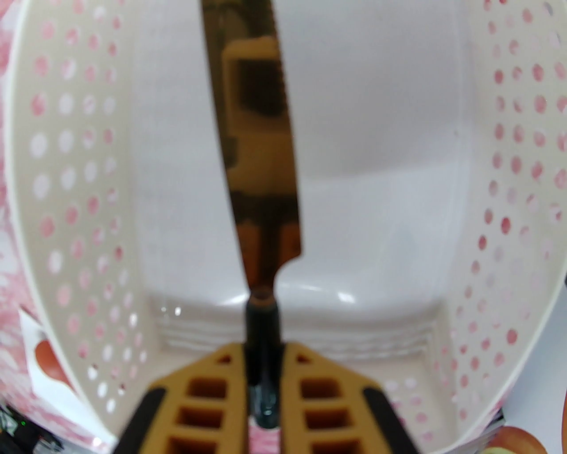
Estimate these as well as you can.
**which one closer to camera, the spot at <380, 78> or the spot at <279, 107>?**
The spot at <279, 107>.

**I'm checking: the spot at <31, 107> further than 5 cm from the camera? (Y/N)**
Y.

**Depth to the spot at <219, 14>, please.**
~4.7 cm.

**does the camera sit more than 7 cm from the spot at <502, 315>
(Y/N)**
Y.

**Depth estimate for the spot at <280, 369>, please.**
~8.4 cm.

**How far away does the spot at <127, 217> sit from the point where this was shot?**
~14.4 cm.

